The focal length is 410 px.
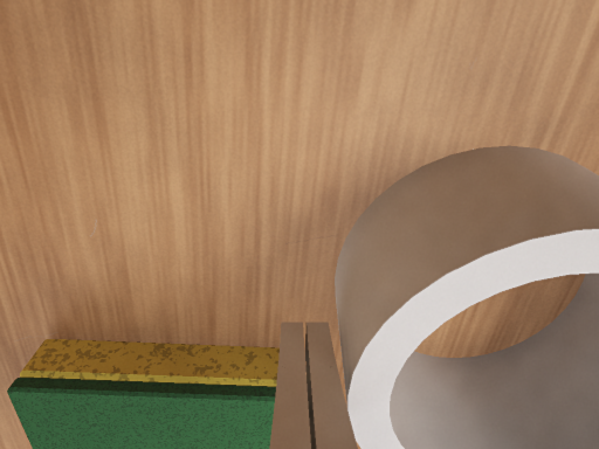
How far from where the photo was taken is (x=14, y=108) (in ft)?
0.375

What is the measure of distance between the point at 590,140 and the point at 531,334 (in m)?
0.076

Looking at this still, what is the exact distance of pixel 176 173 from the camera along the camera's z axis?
0.405 ft

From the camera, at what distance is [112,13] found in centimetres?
10.2

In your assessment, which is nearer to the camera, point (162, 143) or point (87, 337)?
point (162, 143)

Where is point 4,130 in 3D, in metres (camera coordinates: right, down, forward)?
(-0.085, -0.027, 0.117)

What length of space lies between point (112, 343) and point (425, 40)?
14.6cm

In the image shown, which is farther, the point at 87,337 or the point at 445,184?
the point at 87,337

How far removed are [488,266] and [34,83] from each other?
123mm

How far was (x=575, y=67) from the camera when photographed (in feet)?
0.354

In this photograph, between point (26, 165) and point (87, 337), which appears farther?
point (87, 337)

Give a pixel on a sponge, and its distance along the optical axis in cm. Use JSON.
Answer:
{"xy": [146, 395], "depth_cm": 13.6}

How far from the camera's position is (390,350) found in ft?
0.303

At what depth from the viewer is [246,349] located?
6.08 inches

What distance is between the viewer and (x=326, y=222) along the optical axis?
13.1 cm

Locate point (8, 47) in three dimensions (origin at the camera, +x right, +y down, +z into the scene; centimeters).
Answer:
(-7.6, -4.6, 10.7)

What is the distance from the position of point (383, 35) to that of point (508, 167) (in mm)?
47

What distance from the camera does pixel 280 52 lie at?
107mm
